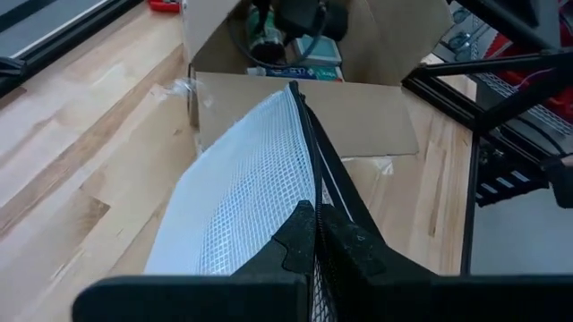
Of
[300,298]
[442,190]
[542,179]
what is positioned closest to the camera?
[300,298]

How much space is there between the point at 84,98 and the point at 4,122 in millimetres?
92

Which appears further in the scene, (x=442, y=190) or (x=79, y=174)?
(x=442, y=190)

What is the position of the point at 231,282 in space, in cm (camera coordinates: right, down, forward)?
(-0.7, 1.4, 3.4)

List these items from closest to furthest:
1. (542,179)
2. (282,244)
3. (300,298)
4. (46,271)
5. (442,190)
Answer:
(300,298) < (282,244) < (46,271) < (442,190) < (542,179)

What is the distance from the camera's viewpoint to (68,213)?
13.52 inches

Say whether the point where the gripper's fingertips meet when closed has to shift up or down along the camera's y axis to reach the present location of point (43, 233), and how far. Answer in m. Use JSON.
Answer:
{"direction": "down", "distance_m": 0.060}

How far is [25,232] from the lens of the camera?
1.058 feet

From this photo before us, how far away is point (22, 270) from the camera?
308 mm

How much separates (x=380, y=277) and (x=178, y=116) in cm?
44.2

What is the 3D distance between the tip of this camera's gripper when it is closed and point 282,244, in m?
0.040

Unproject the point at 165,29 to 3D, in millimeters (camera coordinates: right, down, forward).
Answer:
(-218, -236, 506)

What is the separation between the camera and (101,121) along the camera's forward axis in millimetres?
403

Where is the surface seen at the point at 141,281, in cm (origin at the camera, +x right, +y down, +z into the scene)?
(-1.8, 1.4, 3.4)

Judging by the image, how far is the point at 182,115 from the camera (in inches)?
17.60

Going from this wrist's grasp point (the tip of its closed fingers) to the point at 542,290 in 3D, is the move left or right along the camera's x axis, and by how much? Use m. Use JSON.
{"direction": "right", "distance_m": 0.021}

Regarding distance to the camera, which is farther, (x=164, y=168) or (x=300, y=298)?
(x=164, y=168)

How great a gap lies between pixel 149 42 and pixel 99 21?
0.249 ft

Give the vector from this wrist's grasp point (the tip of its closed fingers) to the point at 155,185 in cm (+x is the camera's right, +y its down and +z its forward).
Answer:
(-19.1, 1.0, 28.0)

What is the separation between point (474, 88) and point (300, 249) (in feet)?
2.846

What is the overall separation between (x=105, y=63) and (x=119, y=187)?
8.14 inches

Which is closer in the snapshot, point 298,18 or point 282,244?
point 282,244

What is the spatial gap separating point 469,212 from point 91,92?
68.6cm

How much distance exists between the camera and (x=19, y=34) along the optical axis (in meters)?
0.394

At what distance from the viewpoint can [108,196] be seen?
1.201ft

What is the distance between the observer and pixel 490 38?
2221mm

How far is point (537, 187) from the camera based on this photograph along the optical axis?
0.700 m
